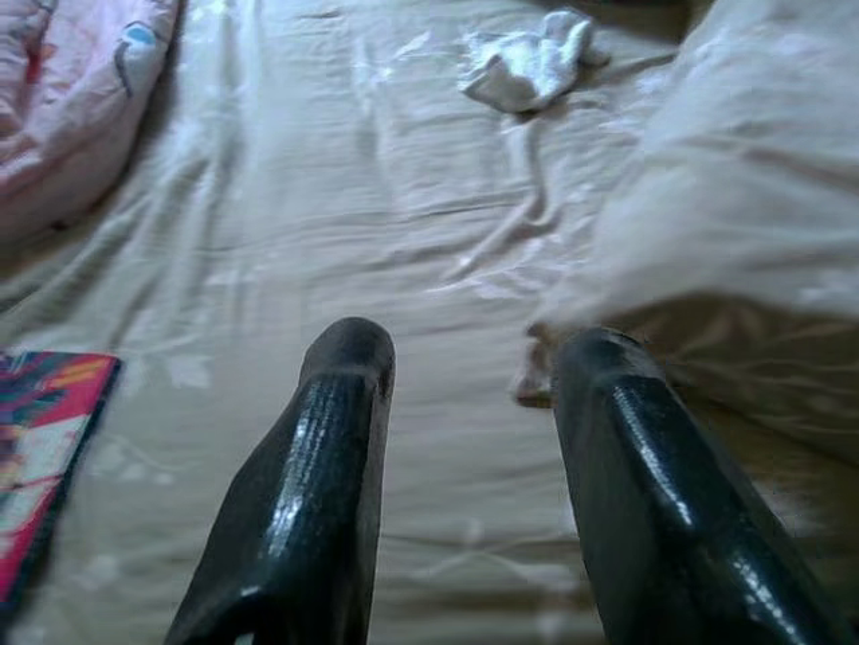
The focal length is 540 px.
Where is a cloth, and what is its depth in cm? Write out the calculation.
Location: (520, 70)
Endpoints: (459, 84), (595, 47)
Span in pixels = √((595 - 459)² + (84 - 47)²) = 141 px
Actual span ≈ 18.2 cm
Depth = focal length × actual span / span in pixels = 540 × 18.2 / 141 = 69.7 cm
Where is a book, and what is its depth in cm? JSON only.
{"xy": [55, 393], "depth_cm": 40.6}
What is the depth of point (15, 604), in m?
0.327
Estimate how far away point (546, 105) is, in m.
0.631
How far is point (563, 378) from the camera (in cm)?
9.9
